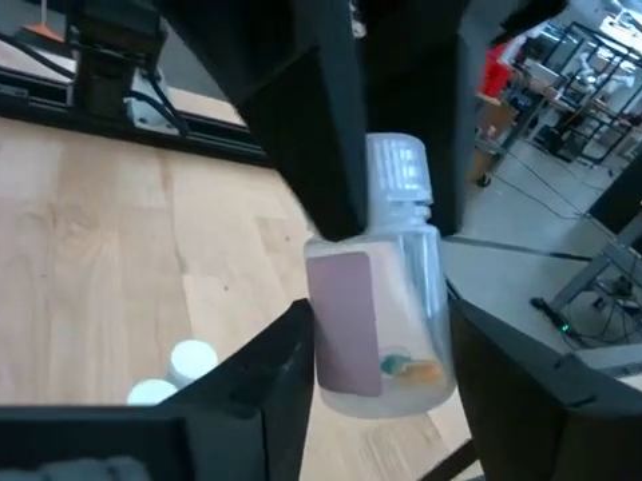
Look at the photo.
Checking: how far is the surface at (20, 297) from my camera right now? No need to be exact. 300mm
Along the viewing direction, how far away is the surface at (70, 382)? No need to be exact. 270mm
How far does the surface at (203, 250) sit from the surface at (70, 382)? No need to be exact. 170mm
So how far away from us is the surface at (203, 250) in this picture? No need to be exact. 414mm
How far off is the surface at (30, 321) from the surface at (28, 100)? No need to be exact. 267mm
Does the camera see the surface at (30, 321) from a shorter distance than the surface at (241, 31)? no
